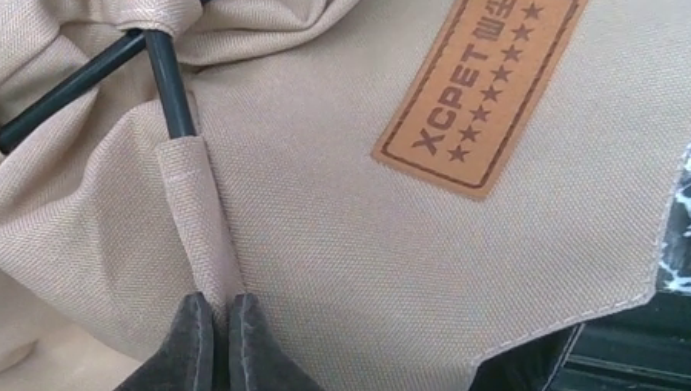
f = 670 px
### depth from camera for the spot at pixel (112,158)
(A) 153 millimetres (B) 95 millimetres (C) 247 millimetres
(A)

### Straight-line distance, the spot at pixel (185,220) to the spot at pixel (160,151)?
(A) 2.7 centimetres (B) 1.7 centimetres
(B)

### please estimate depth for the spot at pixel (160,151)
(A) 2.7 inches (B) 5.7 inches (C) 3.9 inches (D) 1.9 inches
(B)

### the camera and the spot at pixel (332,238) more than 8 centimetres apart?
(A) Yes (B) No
(A)

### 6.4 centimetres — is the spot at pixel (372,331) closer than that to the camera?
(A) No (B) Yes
(A)

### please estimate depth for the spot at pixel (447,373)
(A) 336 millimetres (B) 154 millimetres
(B)

